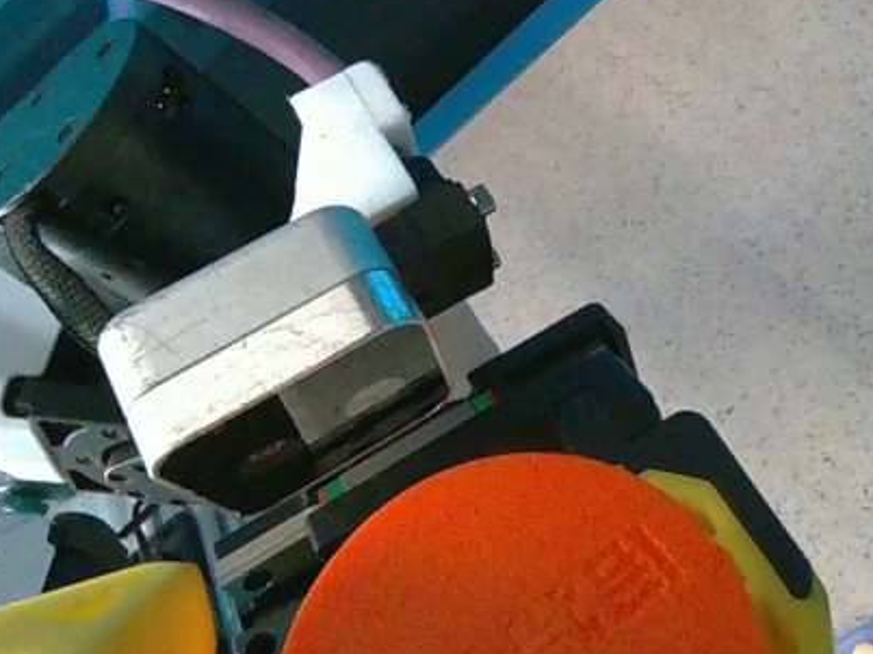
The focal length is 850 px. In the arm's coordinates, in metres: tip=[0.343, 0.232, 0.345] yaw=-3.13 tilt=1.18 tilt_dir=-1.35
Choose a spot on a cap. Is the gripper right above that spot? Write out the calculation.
Cap: at (525, 650)
Where the gripper would land: (559, 605)
Error right in the picture ≈ 0.004 m
Error up in the picture ≈ -0.009 m
Picture right, in the arm's axes = (cos(yaw), sin(yaw)) = (cos(-3.13), sin(-3.13)) = (-1.000, -0.012)
Picture up, in the arm's axes = (-sin(yaw), cos(yaw)) = (0.012, -1.000)
Move = error right × picture right + error up × picture up = 0.004 × (-1.000, -0.012) + (-0.009) × (0.012, -1.000) = (-0.004, 0.009) m
Goal = tip + move = (0.343, 0.232) + (-0.004, 0.009) = (0.339, 0.241) m
Length of the move = √((-0.004)² + 0.009²) = 0.010 m
Lined up (within 0.02 m)? 0.010 < 0.02, so yes
